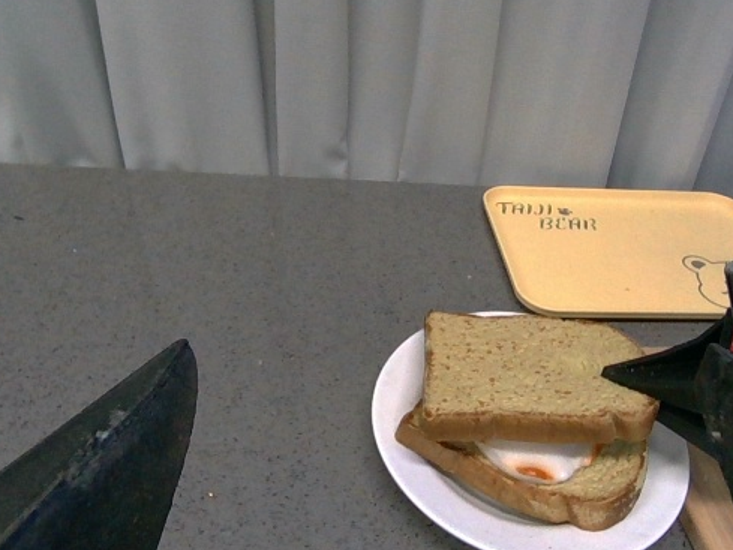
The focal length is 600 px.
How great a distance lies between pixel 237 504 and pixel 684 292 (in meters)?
0.448

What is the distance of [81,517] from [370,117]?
0.652 meters

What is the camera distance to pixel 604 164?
695 mm

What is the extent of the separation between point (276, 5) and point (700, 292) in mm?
509

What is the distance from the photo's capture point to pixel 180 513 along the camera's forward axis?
36.0cm

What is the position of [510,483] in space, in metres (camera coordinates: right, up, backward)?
(0.083, -0.120, -0.347)

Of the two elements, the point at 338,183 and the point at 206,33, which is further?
the point at 338,183

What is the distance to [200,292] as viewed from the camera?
53.7 centimetres

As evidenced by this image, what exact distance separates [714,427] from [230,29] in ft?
2.088

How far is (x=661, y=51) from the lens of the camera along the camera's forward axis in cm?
63.1

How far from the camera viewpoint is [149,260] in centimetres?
57.9

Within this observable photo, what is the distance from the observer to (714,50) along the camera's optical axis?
61.2 centimetres

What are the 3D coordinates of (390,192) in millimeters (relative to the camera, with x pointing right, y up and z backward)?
(29, 99, -713)

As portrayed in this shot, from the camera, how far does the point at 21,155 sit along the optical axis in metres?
0.733

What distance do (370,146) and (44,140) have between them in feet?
1.279

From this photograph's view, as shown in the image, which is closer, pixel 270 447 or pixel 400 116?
pixel 270 447

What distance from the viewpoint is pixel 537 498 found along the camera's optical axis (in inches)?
13.48

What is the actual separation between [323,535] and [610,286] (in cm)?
36.6

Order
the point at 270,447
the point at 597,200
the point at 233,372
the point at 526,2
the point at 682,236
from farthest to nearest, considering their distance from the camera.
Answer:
the point at 597,200, the point at 682,236, the point at 526,2, the point at 233,372, the point at 270,447

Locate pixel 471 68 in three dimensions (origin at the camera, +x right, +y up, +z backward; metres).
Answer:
(0.114, 0.224, -0.635)

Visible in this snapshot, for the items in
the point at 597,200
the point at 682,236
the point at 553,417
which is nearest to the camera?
the point at 553,417

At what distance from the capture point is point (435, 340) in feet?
1.258

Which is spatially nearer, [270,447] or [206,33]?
[270,447]
